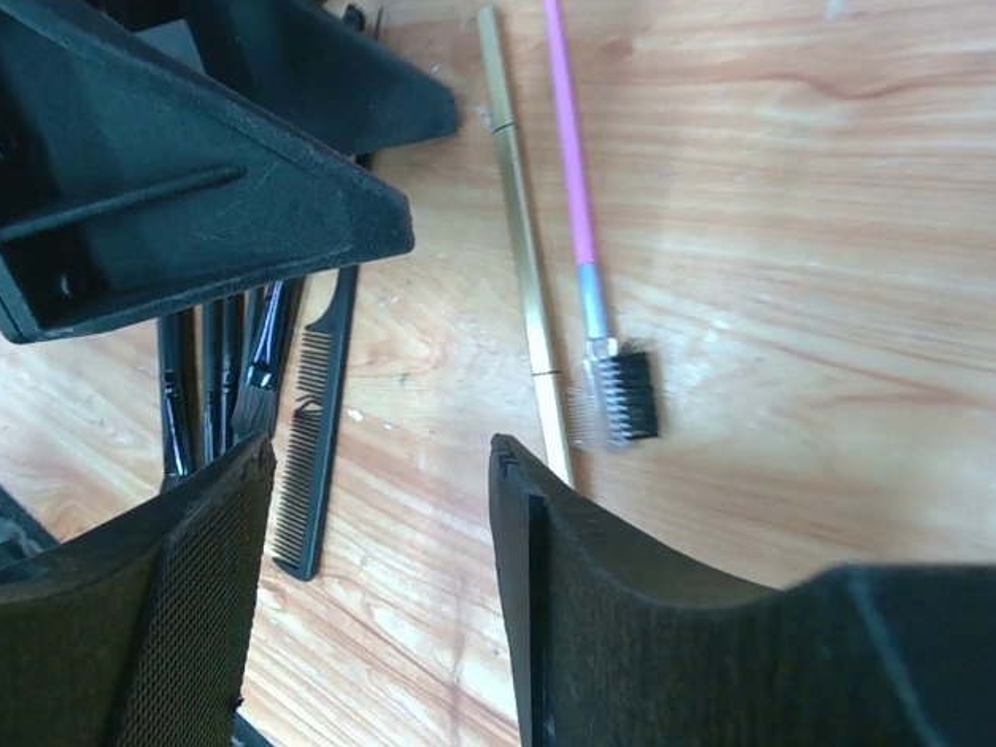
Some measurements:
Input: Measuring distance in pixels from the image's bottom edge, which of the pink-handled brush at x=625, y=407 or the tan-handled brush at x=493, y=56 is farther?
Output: The tan-handled brush.
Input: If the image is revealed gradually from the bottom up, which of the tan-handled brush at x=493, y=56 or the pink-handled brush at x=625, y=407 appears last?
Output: The tan-handled brush.
